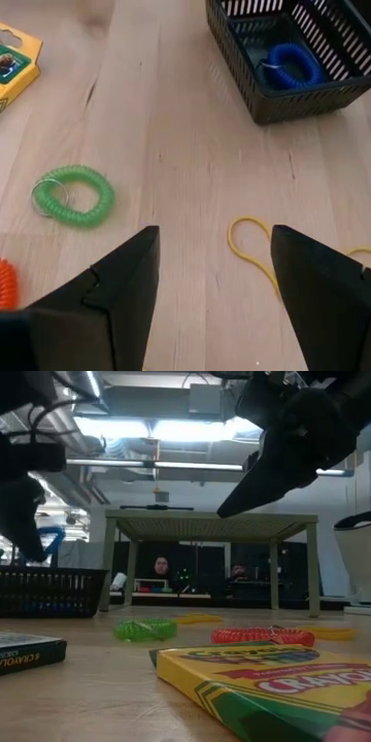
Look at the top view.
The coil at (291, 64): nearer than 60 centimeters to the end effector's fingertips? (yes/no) Yes.
